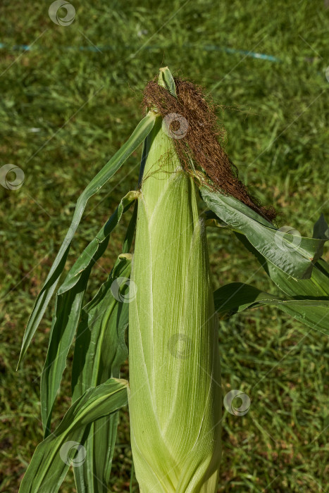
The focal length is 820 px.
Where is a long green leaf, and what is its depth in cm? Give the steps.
Location: (75, 224)
Opposite edges: (17, 365), (151, 112)
Size in the image = sqrt((151 - 17)^2 + (365 - 112)^2) = 286 px
Real size ≈ 16.5 cm
Depth = focal length * real size / size in the image = 820 * 16.5 / 286 = 47.3 cm
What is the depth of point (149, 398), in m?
0.46
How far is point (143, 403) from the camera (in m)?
0.47
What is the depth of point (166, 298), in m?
0.46
